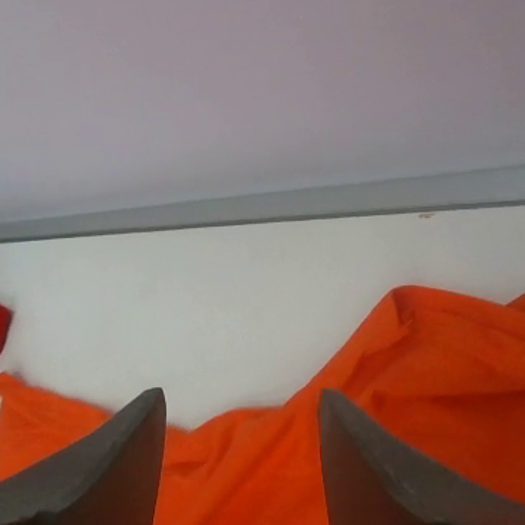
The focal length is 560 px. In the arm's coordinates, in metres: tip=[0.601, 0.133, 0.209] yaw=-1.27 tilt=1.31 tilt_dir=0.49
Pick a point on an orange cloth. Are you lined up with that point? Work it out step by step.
Orange cloth: pixel (472, 388)
Where the gripper would land if lowered straight down: (452, 476)
Gap right in the image ~ 0.020 m
Gap up in the image ~ 0.041 m
Image right, in the arm's axes = (cos(yaw), sin(yaw)) = (cos(-1.27), sin(-1.27)) = (0.296, -0.955)
Image up, in the arm's axes = (-sin(yaw), cos(yaw)) = (0.955, 0.296)
Move = gap right * image right + gap up * image up = 0.020 * (0.296, -0.955) + 0.041 * (0.955, 0.296) = (0.045, -0.007) m
New position = tip + move = (0.601, 0.133) + (0.045, -0.007) = (0.646, 0.126) m
Length of the move = sqrt(0.045**2 + (-0.007)**2) = 0.046 m
Lined up (within 0.02 m)? 0.046 >= 0.02, so no
